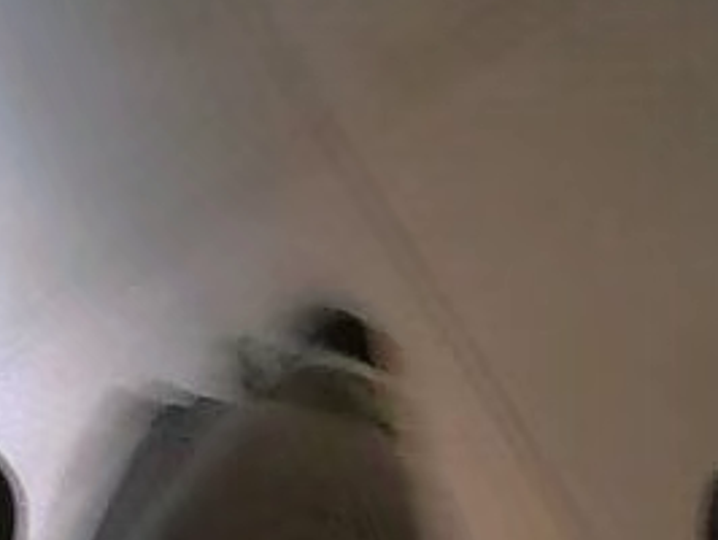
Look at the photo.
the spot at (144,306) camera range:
58 cm
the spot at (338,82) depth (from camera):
58 cm
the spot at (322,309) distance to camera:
58 cm
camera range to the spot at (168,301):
58 cm
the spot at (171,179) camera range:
58 cm
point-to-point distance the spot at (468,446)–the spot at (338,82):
20 cm
